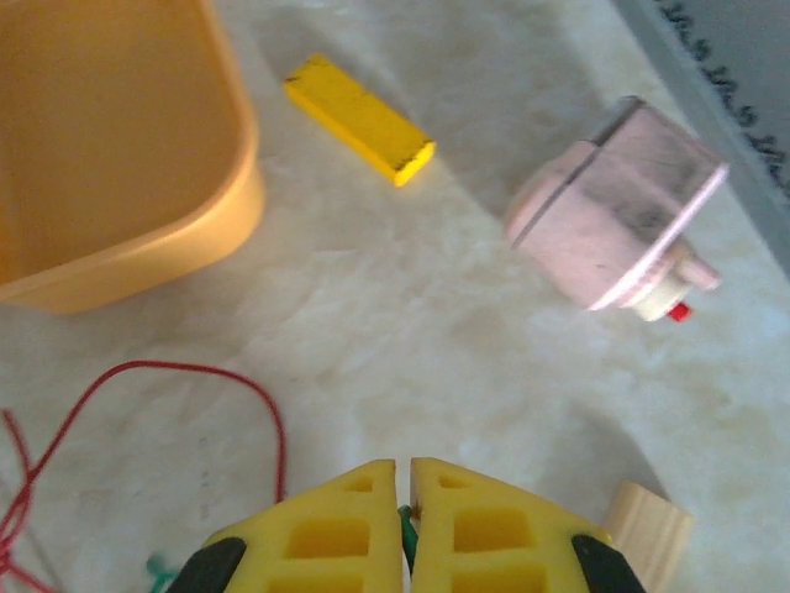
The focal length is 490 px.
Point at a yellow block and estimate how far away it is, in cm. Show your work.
Location: (359, 120)
Endpoints: (297, 68), (421, 168)
Apparent span = √((421 - 297)² + (168 - 68)²) = 159 px
Physical span ≈ 9.3 cm
Depth = focal length × physical span / apparent span = 490 × 9.3 / 159 = 28.7 cm
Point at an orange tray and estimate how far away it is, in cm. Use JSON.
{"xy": [99, 148], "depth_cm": 27.8}
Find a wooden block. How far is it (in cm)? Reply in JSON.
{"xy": [648, 525], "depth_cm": 21.2}
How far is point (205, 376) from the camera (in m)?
0.25
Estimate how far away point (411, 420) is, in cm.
23.9
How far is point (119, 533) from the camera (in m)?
0.23
